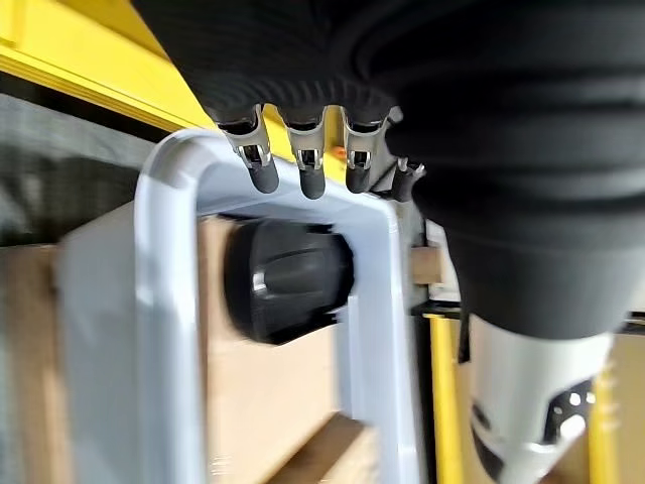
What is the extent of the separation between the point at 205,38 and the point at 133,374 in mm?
212

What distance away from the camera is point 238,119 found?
0.364ft

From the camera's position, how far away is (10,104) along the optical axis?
0.38 m

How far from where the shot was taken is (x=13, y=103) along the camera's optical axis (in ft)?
1.25

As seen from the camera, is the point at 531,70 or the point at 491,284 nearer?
the point at 531,70

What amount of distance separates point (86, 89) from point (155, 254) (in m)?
0.27

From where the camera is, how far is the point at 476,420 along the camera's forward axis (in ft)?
0.26

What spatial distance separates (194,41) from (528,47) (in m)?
0.06

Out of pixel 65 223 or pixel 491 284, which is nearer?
pixel 491 284

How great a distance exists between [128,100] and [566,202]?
416mm

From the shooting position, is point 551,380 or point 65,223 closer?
point 551,380

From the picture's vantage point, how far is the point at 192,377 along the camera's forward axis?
6.56 inches

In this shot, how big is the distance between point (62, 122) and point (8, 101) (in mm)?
56

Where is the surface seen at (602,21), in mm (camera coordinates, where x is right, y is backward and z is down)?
(33, -37, -29)

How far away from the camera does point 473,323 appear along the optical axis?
7.3 centimetres

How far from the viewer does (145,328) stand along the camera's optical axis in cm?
15.8

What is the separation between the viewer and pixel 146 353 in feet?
0.52

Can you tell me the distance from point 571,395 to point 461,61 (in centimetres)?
6.7

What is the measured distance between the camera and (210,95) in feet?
0.29

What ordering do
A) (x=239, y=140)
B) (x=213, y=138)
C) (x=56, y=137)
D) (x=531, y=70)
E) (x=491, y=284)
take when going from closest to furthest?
1. (x=531, y=70)
2. (x=491, y=284)
3. (x=239, y=140)
4. (x=213, y=138)
5. (x=56, y=137)

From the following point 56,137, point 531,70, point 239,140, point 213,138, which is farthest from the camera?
point 56,137

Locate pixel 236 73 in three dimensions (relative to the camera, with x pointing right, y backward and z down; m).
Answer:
(-0.022, -0.075, -0.045)

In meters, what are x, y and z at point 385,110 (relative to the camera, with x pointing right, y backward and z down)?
(0.019, -0.106, -0.050)
